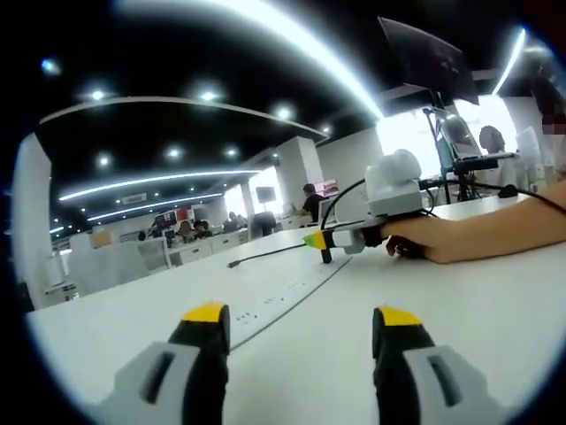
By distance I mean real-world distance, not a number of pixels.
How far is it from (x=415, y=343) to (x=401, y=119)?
4987 millimetres

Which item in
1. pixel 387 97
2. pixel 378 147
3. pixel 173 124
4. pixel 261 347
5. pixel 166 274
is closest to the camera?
pixel 261 347

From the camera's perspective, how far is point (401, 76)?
7.706 ft

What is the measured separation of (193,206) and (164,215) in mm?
1714

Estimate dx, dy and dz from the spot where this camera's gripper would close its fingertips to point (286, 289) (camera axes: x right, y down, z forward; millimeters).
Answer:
(-12, 49, 125)

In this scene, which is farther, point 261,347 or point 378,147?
point 378,147

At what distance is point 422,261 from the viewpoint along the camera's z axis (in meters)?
0.21

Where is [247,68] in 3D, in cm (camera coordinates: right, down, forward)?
(-71.6, -213.3, 195.8)

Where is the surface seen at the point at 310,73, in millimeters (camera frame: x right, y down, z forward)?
(222, -2359, 2384)

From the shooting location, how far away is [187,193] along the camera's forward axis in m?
5.49

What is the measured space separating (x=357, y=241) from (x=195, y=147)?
15.089ft

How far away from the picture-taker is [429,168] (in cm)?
343.3

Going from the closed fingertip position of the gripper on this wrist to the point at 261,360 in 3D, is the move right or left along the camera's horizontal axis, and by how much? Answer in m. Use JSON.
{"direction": "left", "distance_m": 0.025}

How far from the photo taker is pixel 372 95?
3.03 meters

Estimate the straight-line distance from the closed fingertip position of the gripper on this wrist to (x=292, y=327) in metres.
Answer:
0.06

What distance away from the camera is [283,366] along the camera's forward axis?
104 mm

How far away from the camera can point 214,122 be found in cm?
311.6

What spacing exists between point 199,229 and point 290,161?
8.622ft

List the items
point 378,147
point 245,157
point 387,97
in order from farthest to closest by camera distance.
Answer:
point 245,157 > point 378,147 > point 387,97

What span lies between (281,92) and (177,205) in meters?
5.12

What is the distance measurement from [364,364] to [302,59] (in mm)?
3090

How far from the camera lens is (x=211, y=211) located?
5838 mm

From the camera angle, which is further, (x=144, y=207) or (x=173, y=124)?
(x=144, y=207)

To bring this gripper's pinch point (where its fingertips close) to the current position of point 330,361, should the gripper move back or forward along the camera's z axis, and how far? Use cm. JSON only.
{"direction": "back", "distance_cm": 2.4}

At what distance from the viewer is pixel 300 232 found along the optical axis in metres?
0.85

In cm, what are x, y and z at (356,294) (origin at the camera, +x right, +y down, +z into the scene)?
(6.6, 8.4, 18.8)

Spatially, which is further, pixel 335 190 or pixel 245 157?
pixel 245 157
